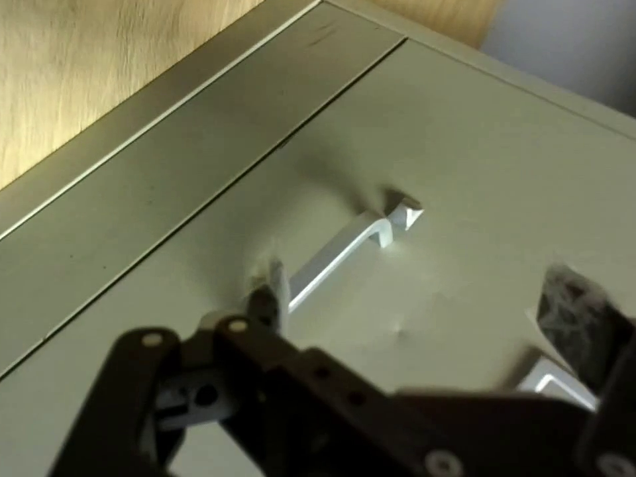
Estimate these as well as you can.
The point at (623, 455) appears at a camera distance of 7.1 centimetres.
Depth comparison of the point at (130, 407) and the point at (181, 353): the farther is the point at (181, 353).
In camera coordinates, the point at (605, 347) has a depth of 12.8 centimetres.
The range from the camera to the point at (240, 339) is 10.9 centimetres.
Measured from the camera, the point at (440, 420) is 8.8 centimetres away.
